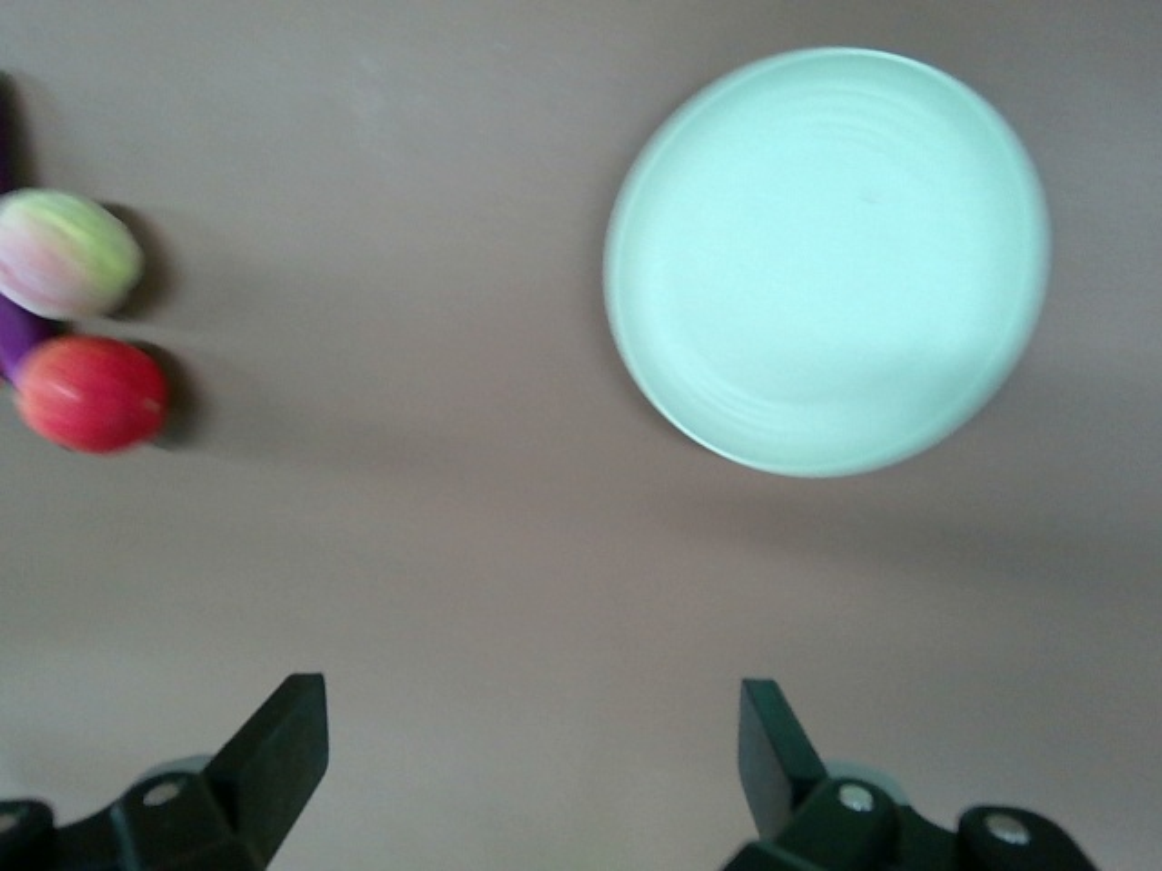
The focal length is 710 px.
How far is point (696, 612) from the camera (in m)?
0.48
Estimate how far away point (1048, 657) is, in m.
0.45
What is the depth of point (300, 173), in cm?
43.3
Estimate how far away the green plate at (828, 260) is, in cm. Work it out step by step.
Actual size ≈ 22.8 cm
Opposite edges: (701, 443), (952, 78)
Size in the image = √((952 - 701)² + (443 - 78)²) = 443 px
Depth = focal length × actual size / size in the image = 710 × 22.8 / 443 = 36.5 cm
